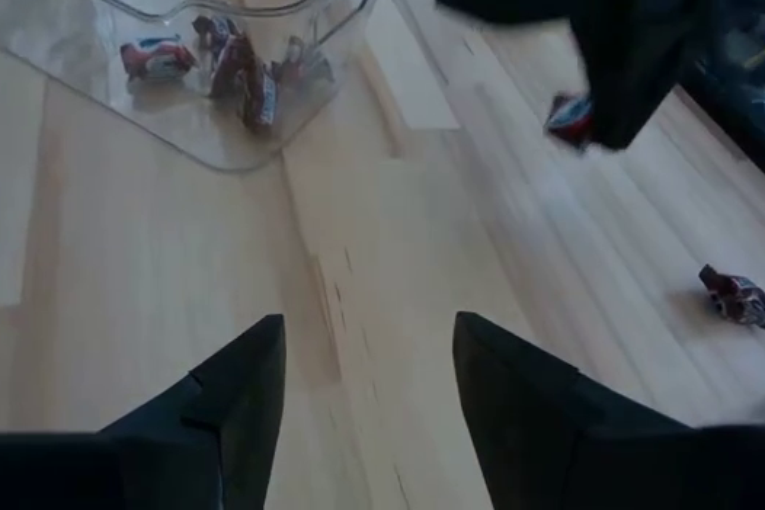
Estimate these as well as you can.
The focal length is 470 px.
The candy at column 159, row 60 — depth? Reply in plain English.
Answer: The candy at column 159, row 60 sits about 0.293 metres away.
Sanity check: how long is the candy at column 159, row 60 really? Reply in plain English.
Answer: Roughly 0.043 metres.
